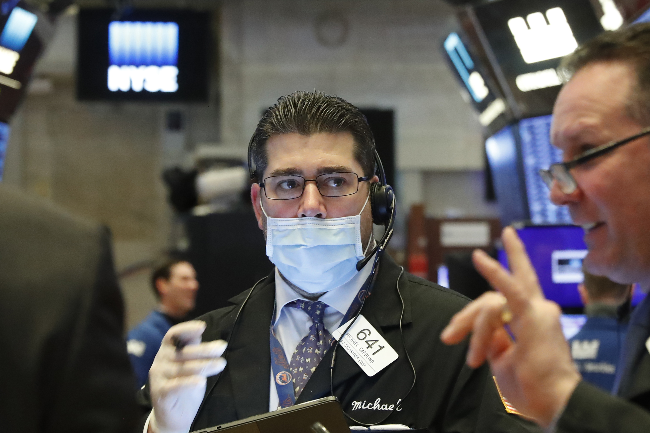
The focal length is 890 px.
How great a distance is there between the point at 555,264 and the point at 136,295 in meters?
6.97

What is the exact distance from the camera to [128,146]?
37.1ft

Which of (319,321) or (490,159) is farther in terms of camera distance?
(490,159)

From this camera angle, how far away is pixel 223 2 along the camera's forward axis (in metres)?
10.4

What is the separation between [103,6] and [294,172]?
9.09m

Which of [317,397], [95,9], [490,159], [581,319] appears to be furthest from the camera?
[95,9]

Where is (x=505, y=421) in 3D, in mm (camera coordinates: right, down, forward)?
(384, 437, 1887)

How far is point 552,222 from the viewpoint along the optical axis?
18.2ft

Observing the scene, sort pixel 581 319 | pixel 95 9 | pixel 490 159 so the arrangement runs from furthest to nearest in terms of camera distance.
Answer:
pixel 95 9 > pixel 490 159 > pixel 581 319

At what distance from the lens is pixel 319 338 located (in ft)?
6.94

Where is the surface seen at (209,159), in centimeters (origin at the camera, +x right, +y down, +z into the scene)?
(-105, -52, 808)

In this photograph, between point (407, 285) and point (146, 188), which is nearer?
point (407, 285)

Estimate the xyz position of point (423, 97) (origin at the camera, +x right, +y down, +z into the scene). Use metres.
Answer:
(1.14, -1.38, 10.35)

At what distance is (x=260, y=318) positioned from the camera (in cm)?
219

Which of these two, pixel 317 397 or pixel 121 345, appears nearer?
pixel 121 345

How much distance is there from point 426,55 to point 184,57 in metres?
2.80

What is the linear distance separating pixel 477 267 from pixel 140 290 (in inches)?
398

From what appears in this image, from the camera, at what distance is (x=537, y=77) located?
17.8 feet

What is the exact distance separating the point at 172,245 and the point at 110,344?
10.1m

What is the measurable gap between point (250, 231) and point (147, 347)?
4.39 ft

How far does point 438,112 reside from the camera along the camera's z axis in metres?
10.3

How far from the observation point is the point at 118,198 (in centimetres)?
1127

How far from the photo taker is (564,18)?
530 cm
